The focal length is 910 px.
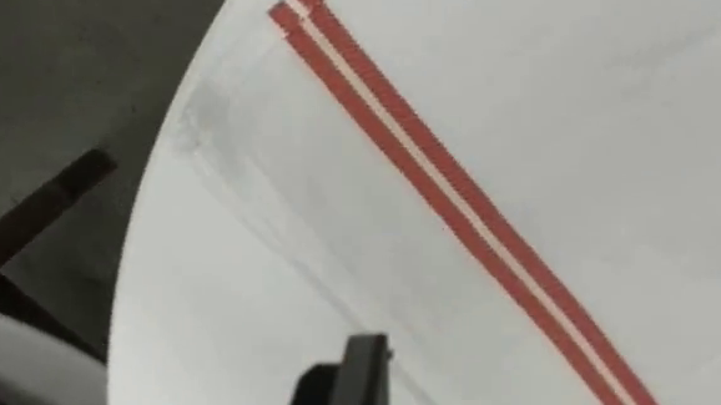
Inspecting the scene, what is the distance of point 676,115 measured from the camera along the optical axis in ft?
1.380

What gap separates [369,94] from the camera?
0.431 meters

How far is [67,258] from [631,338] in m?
0.963

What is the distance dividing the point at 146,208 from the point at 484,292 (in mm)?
172

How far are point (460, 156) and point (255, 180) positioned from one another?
100 mm

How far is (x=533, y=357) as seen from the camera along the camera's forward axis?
18.41 inches

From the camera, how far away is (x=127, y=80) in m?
1.187

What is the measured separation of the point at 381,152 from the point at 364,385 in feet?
1.023

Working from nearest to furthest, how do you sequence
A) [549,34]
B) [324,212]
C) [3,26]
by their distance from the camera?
[549,34]
[324,212]
[3,26]

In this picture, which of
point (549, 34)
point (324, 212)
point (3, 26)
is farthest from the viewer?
point (3, 26)

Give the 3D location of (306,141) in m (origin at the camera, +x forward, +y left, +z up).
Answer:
(0.444, 0.025, 0.029)

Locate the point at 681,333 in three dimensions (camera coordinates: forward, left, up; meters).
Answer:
(0.454, -0.166, -0.067)

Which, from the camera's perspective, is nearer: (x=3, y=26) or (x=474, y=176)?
(x=474, y=176)

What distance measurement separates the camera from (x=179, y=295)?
0.480 metres

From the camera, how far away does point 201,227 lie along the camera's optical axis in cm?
46.5

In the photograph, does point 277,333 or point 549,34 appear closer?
point 549,34

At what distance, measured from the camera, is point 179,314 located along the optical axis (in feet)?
1.583

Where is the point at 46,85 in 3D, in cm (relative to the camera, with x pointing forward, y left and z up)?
(120.2, 38.5, 14.3)

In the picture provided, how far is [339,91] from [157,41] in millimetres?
789

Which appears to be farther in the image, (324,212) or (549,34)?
(324,212)

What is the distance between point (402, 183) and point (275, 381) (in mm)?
131

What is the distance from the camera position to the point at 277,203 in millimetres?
457

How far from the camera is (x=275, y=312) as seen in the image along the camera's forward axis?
0.476 metres
